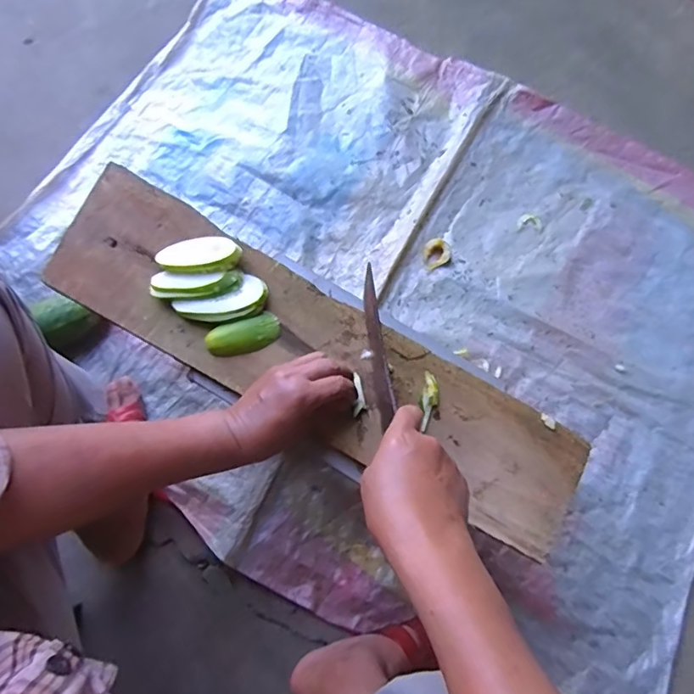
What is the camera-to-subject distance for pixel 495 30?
3.159ft

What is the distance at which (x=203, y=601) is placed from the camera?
2.198 feet

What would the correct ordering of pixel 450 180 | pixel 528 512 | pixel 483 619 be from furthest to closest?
pixel 450 180
pixel 528 512
pixel 483 619

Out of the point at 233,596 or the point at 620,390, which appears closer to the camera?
the point at 233,596

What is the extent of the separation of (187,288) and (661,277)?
2.443 feet

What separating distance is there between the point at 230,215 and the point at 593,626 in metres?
0.796

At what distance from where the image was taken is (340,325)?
21.78 inches

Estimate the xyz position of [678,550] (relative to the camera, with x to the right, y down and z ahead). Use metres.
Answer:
(0.461, 0.283, 0.701)

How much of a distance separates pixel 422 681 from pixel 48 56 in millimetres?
1112

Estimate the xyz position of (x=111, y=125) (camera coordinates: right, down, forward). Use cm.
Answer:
(-40.3, -37.9, 86.4)

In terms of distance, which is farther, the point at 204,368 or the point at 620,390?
the point at 620,390

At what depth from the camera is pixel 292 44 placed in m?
0.928

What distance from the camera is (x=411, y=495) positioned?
349mm

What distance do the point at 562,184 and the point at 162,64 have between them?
0.738 metres

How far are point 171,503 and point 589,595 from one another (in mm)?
579

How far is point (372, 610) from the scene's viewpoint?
0.661m

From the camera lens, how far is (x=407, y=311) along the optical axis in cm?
78.7

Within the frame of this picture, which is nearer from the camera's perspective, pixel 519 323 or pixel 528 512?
pixel 528 512

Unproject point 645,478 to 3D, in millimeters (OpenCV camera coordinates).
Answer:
(432, 191, 731)

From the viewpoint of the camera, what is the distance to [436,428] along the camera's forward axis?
523 millimetres

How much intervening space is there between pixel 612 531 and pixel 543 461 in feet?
0.934

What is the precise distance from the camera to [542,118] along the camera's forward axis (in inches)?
35.20

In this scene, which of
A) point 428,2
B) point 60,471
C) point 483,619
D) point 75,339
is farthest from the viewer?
point 428,2
